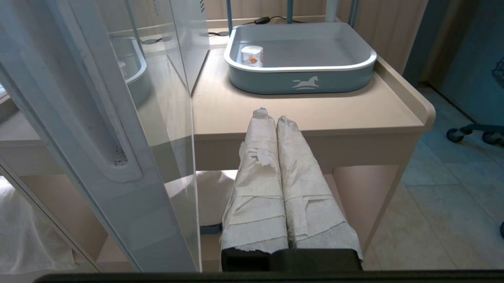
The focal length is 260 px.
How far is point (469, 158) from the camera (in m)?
1.550
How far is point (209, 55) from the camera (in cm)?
72.8
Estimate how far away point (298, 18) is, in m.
0.937
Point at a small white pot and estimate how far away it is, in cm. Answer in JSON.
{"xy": [252, 56], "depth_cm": 57.9}
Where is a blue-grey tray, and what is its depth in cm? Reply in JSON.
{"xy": [303, 80], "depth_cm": 53.6}
